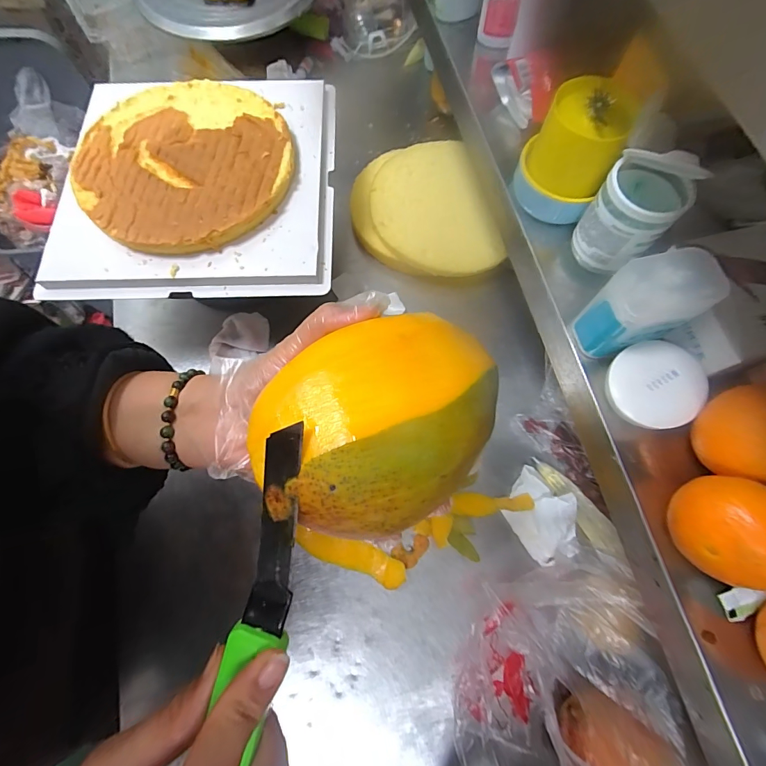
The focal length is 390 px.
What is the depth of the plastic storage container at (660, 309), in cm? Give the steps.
Endpoints: (573, 334), (717, 262)
Physical span ≈ 12.1 cm
Apparent span = √((717 - 573)² + (334 - 262)²) = 161 px
Distance from the camera = focal length × physical span / apparent span = 390 × 12.1 / 161 = 29.3 cm
